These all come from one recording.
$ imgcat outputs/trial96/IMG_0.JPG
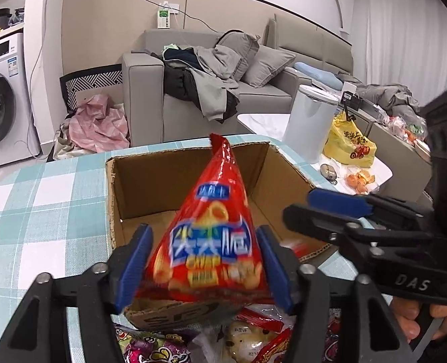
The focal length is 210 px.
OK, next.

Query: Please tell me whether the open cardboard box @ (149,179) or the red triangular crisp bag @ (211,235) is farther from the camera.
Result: The open cardboard box.
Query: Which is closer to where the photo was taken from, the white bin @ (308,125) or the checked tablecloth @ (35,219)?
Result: The checked tablecloth.
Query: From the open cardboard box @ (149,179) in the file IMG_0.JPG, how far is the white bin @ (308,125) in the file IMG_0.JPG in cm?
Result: 59.4 centimetres.
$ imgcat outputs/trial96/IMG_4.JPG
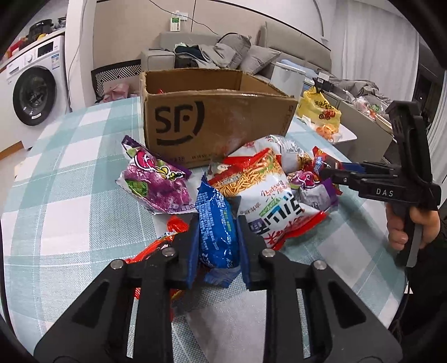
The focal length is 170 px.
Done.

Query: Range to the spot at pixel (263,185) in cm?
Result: 15.2 centimetres.
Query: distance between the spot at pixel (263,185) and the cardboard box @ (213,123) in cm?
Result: 11.4 centimetres.
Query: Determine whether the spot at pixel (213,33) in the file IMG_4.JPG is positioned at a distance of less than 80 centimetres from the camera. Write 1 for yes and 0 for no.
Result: 0
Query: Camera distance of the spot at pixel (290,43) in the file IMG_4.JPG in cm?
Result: 202.8 centimetres.
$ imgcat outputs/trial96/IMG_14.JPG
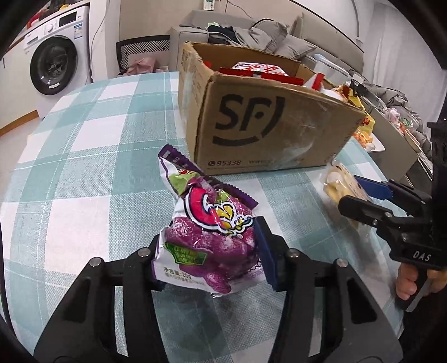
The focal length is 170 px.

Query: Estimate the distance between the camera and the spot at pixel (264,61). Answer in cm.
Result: 25.8 centimetres.
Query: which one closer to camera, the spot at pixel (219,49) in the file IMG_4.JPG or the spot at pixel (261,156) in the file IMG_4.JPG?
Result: The spot at pixel (261,156) in the file IMG_4.JPG.
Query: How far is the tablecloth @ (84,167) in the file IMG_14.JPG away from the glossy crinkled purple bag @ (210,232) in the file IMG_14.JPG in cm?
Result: 19.9 centimetres.
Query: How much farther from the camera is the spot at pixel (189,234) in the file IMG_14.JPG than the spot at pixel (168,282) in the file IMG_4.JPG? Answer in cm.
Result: 2.5 centimetres.
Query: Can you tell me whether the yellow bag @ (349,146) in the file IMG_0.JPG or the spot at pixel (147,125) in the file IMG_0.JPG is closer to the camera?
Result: The yellow bag @ (349,146) in the file IMG_0.JPG.
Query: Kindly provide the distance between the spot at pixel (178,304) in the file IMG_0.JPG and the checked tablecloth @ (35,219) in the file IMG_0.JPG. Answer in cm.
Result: 33.2 centimetres.
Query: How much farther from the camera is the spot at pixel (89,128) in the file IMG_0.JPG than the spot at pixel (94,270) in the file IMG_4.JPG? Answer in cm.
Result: 127.5 centimetres.
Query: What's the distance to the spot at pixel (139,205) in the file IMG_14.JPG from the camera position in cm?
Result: 16.3 centimetres.
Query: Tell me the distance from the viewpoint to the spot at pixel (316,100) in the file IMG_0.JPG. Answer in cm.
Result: 59.6 centimetres.
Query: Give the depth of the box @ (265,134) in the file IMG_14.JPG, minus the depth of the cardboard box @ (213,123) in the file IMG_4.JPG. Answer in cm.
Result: -5.2 centimetres.
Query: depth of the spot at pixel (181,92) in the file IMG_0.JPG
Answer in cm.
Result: 114.0 centimetres.
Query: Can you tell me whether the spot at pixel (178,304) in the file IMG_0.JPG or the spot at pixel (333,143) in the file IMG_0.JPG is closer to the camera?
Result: The spot at pixel (178,304) in the file IMG_0.JPG.
